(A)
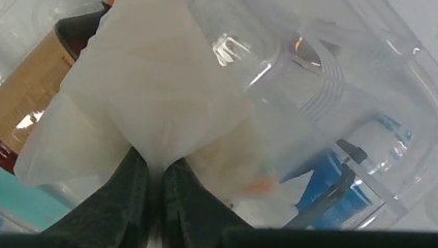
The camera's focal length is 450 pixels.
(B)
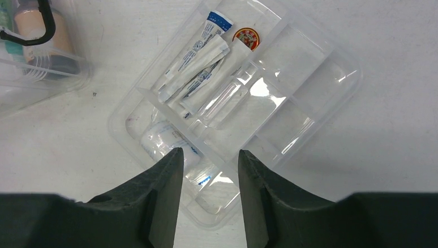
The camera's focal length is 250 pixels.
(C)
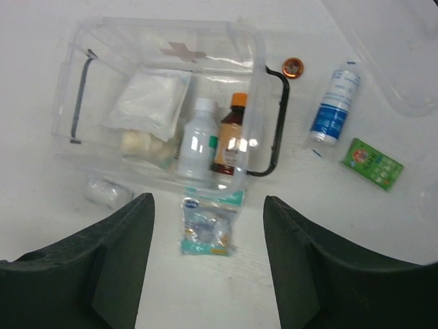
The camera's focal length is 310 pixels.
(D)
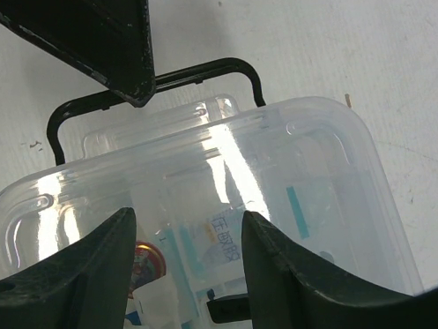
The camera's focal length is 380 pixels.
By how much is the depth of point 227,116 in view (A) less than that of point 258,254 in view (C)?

25.3cm

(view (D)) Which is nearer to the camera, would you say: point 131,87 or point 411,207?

point 131,87

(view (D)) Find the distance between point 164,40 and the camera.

roughly 28.9cm

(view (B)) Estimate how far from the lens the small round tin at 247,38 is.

roughly 23.2cm

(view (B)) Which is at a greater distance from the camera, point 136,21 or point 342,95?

point 136,21

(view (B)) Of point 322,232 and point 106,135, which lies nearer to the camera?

point 322,232

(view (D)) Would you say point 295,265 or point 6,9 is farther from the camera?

point 6,9

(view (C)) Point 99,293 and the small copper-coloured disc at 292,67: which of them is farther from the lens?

the small copper-coloured disc at 292,67

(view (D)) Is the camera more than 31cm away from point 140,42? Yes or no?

no

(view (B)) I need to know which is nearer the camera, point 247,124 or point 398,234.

point 398,234

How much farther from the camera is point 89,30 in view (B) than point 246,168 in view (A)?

13.1cm

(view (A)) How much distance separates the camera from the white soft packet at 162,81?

roughly 12.9cm

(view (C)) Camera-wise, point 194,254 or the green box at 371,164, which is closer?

the green box at 371,164

